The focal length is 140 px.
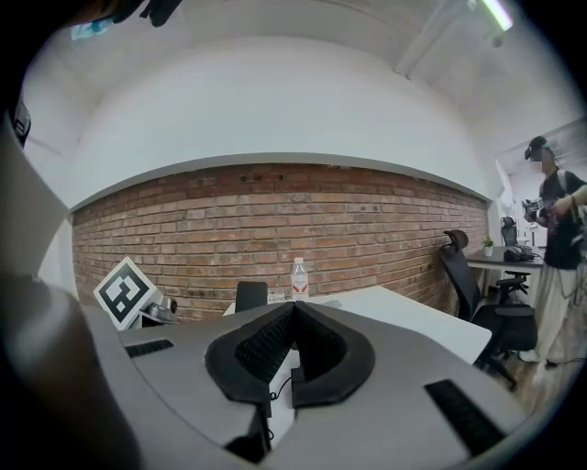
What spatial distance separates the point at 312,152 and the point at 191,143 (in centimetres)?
58.6

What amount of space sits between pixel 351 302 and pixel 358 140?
79.6 centimetres

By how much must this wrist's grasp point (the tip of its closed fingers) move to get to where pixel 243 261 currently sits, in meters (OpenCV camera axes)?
(-0.244, 0.081, 0.545)

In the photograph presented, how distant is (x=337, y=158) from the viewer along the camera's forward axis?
2.017 ft

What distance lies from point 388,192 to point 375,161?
0.829 ft

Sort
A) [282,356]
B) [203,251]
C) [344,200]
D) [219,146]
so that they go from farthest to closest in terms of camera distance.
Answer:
[344,200] > [203,251] > [219,146] > [282,356]

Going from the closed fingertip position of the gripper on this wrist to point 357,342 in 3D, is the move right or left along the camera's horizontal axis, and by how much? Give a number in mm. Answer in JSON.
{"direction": "right", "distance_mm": 35}

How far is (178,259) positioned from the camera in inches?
24.09

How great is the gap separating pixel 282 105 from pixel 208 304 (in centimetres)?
111.0

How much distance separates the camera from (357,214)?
729mm

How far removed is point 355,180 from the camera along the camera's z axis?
74.0 cm

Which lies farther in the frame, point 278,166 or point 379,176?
point 379,176

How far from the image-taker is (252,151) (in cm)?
53.9

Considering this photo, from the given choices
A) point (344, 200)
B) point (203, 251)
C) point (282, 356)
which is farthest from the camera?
point (344, 200)

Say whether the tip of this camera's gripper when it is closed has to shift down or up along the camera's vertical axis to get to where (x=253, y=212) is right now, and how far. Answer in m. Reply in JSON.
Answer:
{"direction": "up", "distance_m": 0.160}

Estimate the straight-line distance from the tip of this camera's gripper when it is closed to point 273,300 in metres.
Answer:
0.533

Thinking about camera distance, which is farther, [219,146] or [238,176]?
[238,176]

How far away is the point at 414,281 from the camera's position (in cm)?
75.8

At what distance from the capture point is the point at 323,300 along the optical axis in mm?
620

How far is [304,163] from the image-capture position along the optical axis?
70.7 cm

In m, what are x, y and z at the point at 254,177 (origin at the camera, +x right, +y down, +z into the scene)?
(-0.209, -0.293, 0.679)

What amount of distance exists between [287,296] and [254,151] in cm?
69.9

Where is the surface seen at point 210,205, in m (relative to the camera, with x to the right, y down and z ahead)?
(-0.436, -0.149, 0.647)

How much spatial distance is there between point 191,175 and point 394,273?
1337 mm

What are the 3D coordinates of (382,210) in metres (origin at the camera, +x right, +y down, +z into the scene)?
(0.525, -0.140, 0.751)

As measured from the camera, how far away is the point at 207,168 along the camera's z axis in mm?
653

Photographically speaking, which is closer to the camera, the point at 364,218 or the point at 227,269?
the point at 227,269
